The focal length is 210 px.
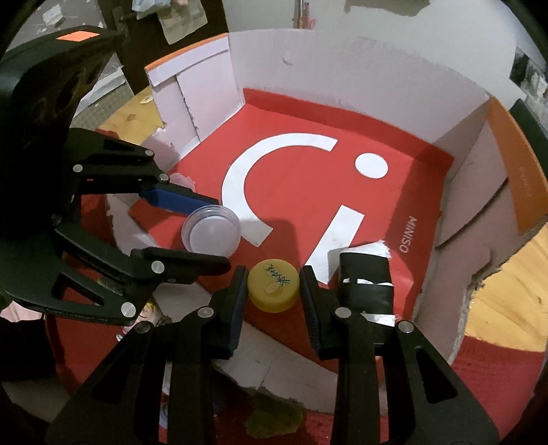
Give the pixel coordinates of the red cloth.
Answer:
(497, 377)

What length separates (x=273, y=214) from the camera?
168 millimetres

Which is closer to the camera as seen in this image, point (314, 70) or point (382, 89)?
point (382, 89)

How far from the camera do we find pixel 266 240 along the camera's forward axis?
15.6 centimetres

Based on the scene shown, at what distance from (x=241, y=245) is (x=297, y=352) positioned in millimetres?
85

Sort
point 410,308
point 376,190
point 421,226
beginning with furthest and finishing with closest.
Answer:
point 376,190, point 421,226, point 410,308

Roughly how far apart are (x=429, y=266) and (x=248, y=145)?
8.00 inches

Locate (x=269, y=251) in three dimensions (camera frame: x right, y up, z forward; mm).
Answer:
(-2, -22, 151)

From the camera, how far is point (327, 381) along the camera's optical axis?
100 mm

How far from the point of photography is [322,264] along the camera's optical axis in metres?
0.140

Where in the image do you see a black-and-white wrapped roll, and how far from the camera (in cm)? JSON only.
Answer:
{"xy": [366, 286], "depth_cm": 10.5}

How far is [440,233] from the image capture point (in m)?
0.135

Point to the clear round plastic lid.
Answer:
(210, 232)

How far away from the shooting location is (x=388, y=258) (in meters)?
0.117

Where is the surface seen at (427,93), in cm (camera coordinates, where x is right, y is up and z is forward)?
(13.1, 10.7, 11.9)

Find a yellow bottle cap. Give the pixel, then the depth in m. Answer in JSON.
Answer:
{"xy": [273, 285], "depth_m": 0.111}

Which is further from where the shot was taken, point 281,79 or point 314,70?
point 281,79

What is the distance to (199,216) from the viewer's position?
0.486 ft

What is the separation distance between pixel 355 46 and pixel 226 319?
0.715 ft

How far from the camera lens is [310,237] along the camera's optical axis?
154mm

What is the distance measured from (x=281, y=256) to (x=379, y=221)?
8.2 cm
